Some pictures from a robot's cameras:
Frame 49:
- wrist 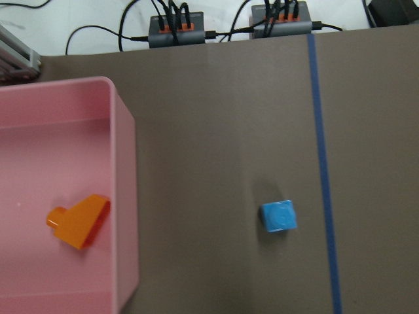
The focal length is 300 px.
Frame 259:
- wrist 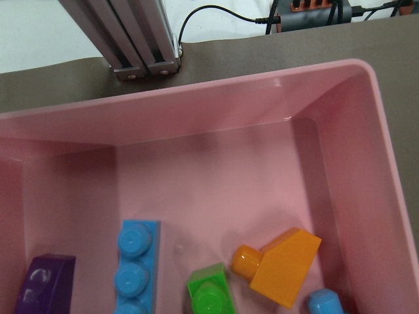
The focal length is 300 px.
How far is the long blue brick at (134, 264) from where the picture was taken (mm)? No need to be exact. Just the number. 257
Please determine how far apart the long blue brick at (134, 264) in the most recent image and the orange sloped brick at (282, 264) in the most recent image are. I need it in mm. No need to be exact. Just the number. 125
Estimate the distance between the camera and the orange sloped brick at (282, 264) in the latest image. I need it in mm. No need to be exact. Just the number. 253
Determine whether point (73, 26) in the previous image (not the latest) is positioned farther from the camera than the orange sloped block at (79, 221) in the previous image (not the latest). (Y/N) Y.
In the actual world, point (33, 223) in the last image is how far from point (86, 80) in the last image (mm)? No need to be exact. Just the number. 156
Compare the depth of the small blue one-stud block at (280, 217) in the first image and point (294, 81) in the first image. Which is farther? point (294, 81) in the first image
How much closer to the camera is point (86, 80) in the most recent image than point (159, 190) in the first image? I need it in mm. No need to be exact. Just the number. 63
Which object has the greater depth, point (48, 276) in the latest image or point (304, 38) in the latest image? point (304, 38) in the latest image
